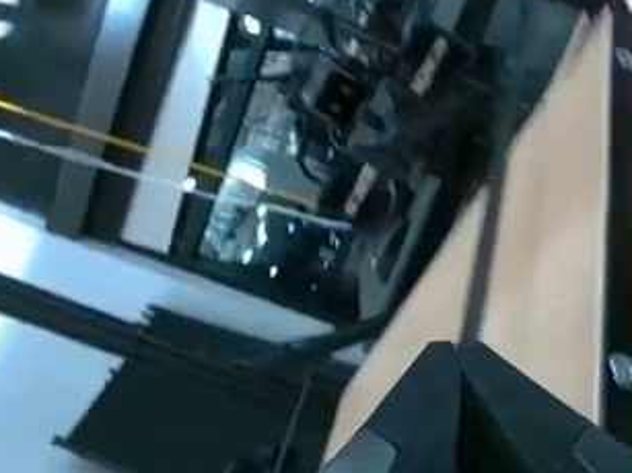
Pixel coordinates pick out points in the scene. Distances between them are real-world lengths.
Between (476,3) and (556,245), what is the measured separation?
958 mm

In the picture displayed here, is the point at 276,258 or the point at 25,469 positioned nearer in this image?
the point at 25,469

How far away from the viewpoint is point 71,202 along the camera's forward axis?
3857 mm

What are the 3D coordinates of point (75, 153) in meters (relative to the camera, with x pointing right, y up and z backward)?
(-1.291, 0.450, -3.804)

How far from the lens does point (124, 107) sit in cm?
385.2

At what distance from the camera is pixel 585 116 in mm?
231

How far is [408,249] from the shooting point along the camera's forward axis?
1166mm

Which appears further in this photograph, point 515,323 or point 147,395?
point 147,395

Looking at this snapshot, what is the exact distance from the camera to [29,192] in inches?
151.44

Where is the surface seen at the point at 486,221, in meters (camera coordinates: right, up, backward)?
(0.080, 0.007, -0.304)

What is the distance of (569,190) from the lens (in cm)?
21.8

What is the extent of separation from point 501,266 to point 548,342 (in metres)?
0.076

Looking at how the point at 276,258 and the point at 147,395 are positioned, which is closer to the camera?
the point at 147,395

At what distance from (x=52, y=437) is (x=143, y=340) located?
2778mm

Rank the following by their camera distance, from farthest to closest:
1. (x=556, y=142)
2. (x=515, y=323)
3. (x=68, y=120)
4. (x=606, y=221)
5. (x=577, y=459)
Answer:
(x=68, y=120)
(x=556, y=142)
(x=515, y=323)
(x=606, y=221)
(x=577, y=459)

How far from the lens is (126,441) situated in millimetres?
3300

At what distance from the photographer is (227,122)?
3894 millimetres

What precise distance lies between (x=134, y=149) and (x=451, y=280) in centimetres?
374.4

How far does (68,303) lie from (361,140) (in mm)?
446

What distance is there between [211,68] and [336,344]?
3.261 m

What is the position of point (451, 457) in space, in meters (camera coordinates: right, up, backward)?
(0.014, -0.022, -0.066)

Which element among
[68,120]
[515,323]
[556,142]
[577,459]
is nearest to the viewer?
[577,459]

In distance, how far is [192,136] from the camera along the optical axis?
3.883 meters
